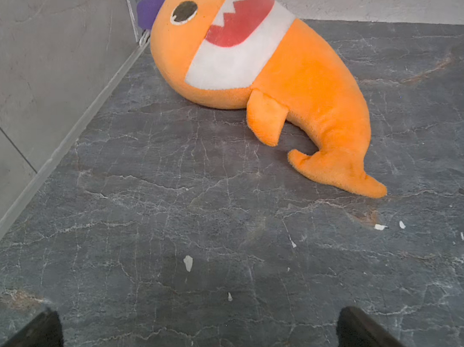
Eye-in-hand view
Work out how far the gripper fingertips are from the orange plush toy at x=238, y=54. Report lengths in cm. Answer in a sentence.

The straight-line distance between the gripper tips and the orange plush toy at x=238, y=54 is 18.4 centimeters.

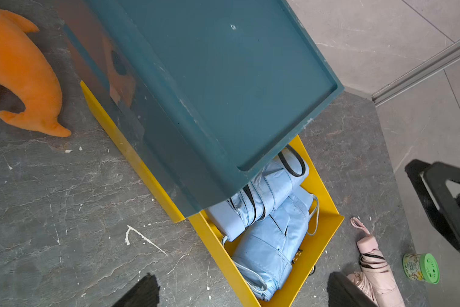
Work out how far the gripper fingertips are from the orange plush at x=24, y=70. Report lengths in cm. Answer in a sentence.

The straight-line distance between the gripper tips and the orange plush at x=24, y=70 is 34.9 centimeters.

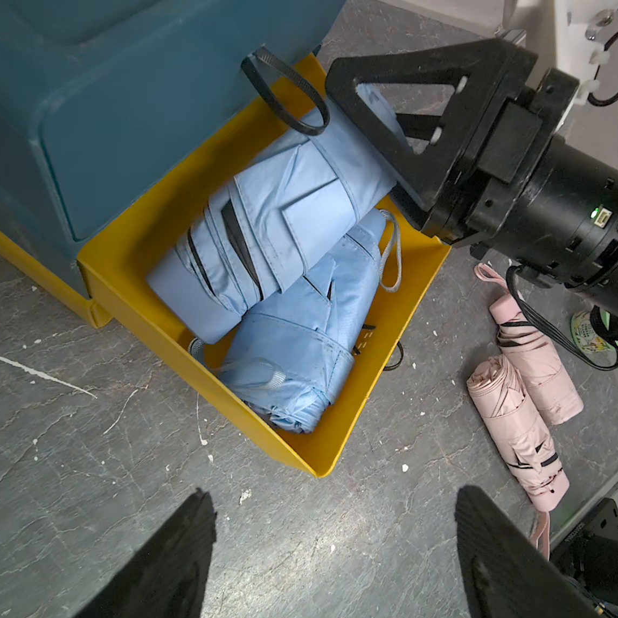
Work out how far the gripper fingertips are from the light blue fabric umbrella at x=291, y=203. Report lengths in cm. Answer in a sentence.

The straight-line distance between the gripper tips and the light blue fabric umbrella at x=291, y=203 is 12.7 centimeters.

